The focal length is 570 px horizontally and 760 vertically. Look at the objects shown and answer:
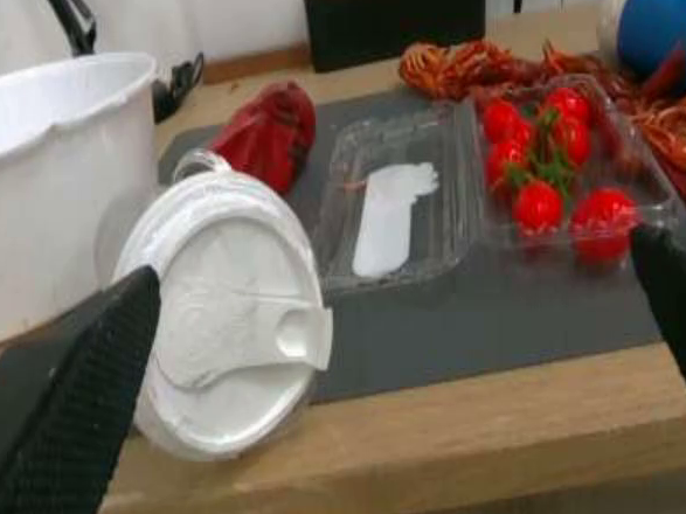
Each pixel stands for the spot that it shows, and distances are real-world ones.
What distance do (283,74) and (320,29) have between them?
0.080 m

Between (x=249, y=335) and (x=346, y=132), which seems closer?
(x=249, y=335)

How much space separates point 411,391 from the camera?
0.256m

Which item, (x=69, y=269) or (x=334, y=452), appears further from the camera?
(x=69, y=269)

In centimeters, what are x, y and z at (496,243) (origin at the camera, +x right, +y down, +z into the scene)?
(7.7, -0.5, 28.9)

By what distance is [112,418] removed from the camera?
0.328ft

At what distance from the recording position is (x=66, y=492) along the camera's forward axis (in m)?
0.085

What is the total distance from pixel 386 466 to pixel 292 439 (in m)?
0.043

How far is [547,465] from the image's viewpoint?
22.4 cm

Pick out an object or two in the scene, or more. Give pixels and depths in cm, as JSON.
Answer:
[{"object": "lidded cup", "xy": [234, 314], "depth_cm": 22.0}]

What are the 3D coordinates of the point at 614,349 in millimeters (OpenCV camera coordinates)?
(119, 30, 252)

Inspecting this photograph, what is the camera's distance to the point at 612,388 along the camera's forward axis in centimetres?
23.6

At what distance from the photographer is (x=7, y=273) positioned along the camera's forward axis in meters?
0.328

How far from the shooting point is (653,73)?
0.416 m

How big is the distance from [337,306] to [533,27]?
55.8 cm

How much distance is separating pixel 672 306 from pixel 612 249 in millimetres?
198

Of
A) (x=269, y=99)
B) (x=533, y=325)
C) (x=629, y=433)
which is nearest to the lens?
(x=629, y=433)

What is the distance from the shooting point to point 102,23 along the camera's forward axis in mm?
797
